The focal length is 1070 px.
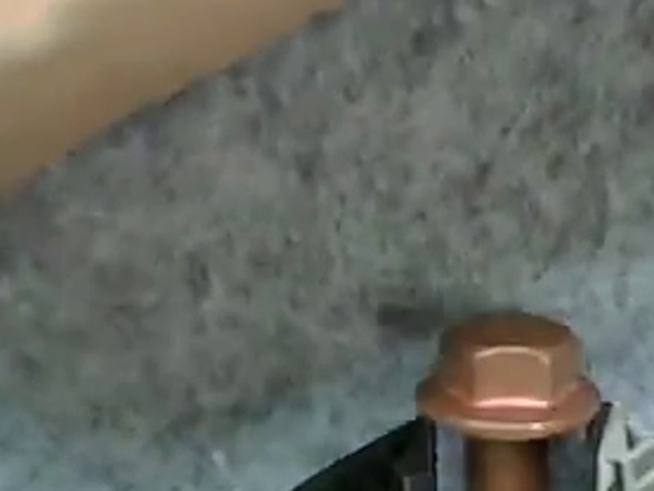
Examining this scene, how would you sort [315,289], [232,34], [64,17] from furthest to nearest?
[315,289] → [232,34] → [64,17]

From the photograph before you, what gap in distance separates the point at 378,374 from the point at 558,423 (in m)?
0.02

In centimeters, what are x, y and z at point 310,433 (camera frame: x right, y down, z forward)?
(-0.2, 2.2, 12.4)

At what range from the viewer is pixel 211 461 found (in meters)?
0.13

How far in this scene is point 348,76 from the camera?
11.7cm

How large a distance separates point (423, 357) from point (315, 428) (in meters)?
0.01

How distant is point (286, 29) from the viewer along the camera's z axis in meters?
0.11

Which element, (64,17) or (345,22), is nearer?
(64,17)

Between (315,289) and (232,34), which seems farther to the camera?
(315,289)

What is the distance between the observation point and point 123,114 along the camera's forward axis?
0.379 feet

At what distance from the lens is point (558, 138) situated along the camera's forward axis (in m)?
0.11

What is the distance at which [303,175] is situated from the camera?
0.392 ft

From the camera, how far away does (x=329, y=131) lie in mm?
118

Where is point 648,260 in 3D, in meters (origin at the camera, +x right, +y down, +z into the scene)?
(0.035, 0.002, 0.113)

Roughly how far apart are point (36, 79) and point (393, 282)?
54 mm

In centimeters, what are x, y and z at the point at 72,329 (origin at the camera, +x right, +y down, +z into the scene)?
(-2.9, 1.0, 12.8)

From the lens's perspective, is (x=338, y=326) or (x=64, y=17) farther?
(x=338, y=326)

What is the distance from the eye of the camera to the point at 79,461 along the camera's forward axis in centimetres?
13.0

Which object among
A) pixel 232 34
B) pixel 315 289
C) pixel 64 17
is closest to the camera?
pixel 64 17

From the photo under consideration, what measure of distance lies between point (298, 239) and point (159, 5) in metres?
0.05

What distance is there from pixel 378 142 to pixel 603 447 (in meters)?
0.04

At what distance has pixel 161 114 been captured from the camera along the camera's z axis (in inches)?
4.79

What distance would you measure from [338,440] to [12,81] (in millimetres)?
65
